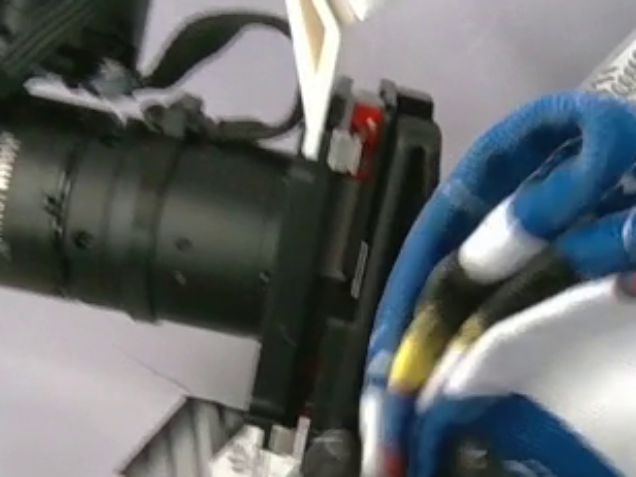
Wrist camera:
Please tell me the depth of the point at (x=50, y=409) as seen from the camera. 20.3 in
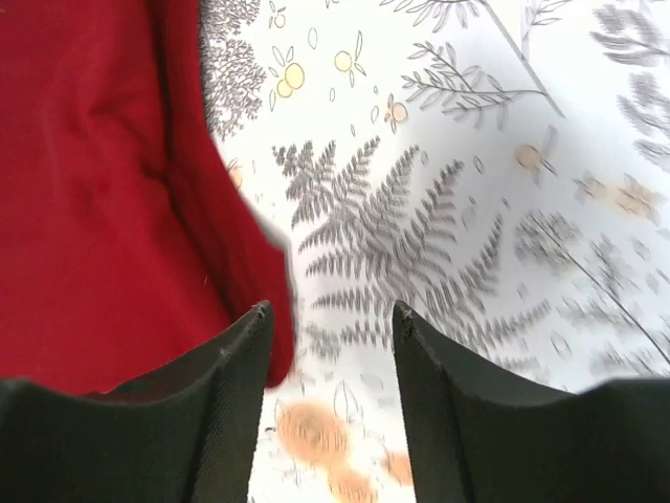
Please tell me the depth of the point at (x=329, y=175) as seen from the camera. 7.7 in
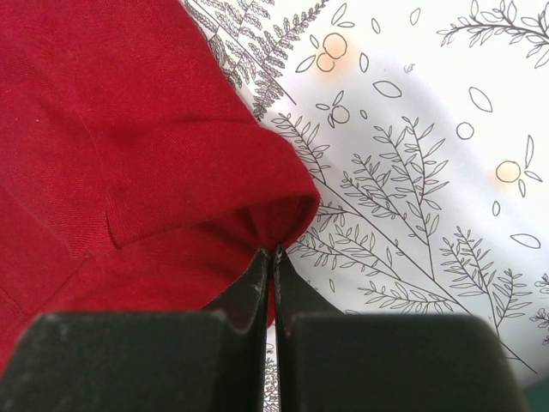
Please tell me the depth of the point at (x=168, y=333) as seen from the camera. 1.3 in
